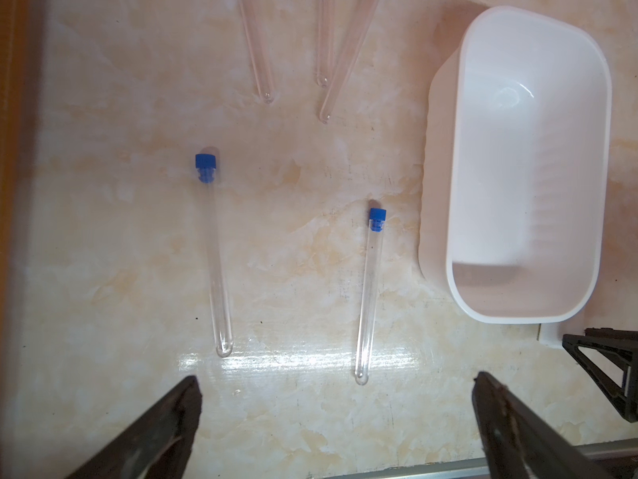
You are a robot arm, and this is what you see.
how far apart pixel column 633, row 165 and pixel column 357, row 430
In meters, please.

around 0.461 m

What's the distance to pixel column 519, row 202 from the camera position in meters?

around 0.293 m

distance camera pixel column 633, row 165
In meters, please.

around 0.325 m

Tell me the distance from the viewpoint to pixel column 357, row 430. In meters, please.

around 0.270 m

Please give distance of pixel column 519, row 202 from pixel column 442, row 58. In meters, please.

around 0.173 m

